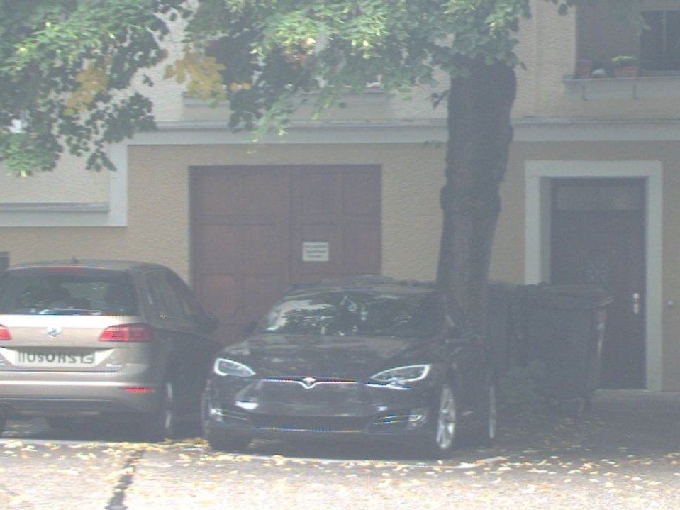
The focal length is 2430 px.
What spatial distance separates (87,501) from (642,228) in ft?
51.2

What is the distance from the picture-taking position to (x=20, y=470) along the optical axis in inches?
672

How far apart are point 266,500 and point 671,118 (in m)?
15.1

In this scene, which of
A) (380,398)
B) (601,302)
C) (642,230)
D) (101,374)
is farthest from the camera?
(642,230)

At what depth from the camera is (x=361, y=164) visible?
2998 centimetres

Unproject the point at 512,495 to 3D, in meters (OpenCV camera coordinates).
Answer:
(1.12, 1.55, 15.73)

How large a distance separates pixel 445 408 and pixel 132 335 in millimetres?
3070

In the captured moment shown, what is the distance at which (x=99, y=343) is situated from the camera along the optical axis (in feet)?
67.1

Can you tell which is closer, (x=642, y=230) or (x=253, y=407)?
(x=253, y=407)

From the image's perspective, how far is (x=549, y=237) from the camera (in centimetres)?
2930

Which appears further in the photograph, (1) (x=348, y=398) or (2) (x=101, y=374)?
(2) (x=101, y=374)

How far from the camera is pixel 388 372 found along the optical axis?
736 inches

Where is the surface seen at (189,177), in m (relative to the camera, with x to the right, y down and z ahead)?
(-1.87, -0.95, 30.31)

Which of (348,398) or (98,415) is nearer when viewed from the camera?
(348,398)

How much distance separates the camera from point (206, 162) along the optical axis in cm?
3028

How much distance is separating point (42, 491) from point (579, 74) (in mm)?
14987

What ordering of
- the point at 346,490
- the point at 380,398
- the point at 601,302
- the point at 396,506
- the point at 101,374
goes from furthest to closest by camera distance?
the point at 601,302, the point at 101,374, the point at 380,398, the point at 346,490, the point at 396,506

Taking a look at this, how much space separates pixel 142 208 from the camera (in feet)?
100.0

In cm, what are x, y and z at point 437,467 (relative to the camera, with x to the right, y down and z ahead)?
(73, 158, 1820)

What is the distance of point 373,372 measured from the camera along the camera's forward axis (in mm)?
18635

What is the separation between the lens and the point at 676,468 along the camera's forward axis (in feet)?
61.5

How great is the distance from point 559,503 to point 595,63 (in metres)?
15.1

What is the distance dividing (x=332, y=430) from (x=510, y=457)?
195 centimetres
